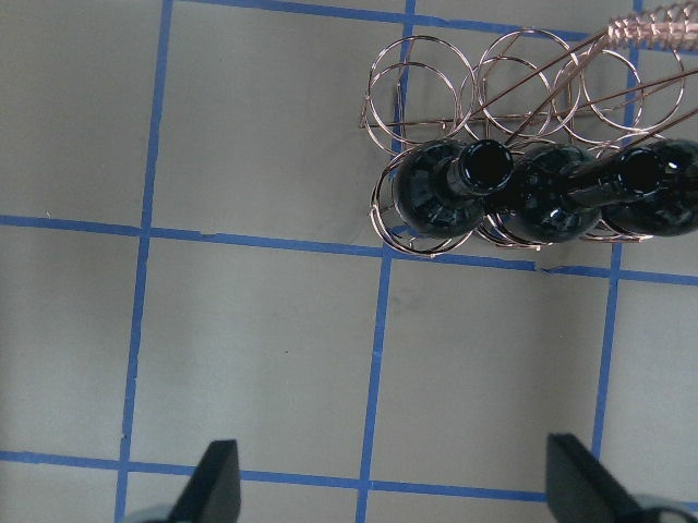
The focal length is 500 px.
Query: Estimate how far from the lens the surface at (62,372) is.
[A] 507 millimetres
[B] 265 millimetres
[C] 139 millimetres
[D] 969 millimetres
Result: A
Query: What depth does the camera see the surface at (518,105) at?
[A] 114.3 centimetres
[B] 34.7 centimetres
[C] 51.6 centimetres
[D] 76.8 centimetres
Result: C
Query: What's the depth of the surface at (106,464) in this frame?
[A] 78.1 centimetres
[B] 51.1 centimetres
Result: B
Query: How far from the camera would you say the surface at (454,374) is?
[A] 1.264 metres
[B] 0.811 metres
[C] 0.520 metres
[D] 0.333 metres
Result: C
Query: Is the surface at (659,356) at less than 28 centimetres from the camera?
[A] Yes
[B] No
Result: B
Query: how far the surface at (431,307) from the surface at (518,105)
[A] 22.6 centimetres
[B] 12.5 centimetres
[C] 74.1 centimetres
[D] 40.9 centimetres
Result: A
